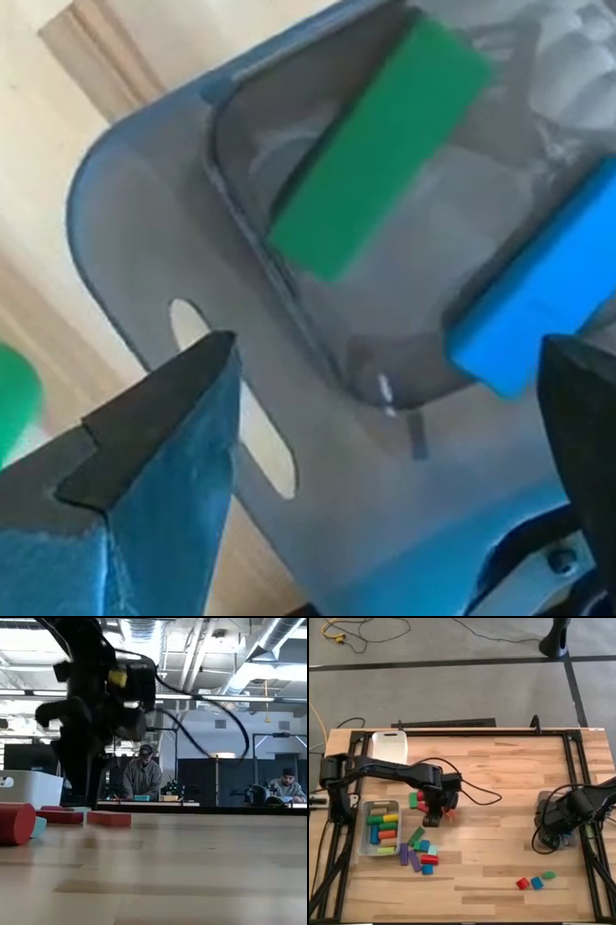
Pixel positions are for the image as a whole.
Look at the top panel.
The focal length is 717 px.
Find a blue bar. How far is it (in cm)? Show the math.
Pixel: (562, 277)
Opposite edges: (525, 244), (593, 311)
Span in the image = sqrt((593 - 525)**2 + (311 - 244)**2) = 95 px
True span ~ 2.7 cm
Depth = focal length * true span / span in the image = 717 * 2.7 / 95 = 20.4 cm
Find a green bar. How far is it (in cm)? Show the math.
Pixel: (373, 148)
Opposite edges: (289, 262), (461, 40)
Span in the image = sqrt((461 - 289)**2 + (262 - 40)**2) = 281 px
True span ~ 7.7 cm
Depth = focal length * true span / span in the image = 717 * 7.7 / 281 = 19.6 cm
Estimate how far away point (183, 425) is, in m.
0.077
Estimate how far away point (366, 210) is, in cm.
19.9
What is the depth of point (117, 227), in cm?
14.4
